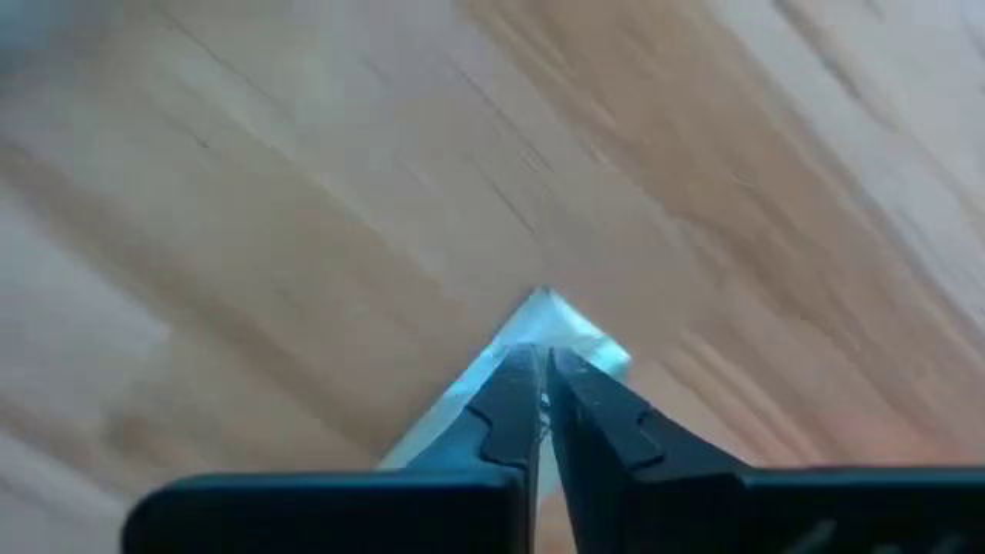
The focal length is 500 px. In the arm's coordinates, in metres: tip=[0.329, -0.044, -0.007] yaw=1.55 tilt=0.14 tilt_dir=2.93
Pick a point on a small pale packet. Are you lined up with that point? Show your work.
Small pale packet: at (556, 330)
Going straight down, the gripper lands at: (541, 349)
Offset right in the image ≈ 0.003 m
Offset up in the image ≈ 0.005 m
Image right, in the arm's axes = (cos(yaw), sin(yaw)) = (cos(1.55), sin(1.55)) = (0.021, 1.000)
Image up, in the arm's axes = (-sin(yaw), cos(yaw)) = (-1.000, 0.021)
Move = offset right × image right + offset up × image up = 0.003 × (0.021, 1.000) + 0.005 × (-1.000, 0.021) = (-0.005, 0.003) m
New position = tip + move = (0.329, -0.044) + (-0.005, 0.003) = (0.324, -0.041) m
Distance to move = √((-0.005)² + 0.003²) = 0.006 m
Lined up (within 0.02 m)? 0.006 < 0.02, so yes
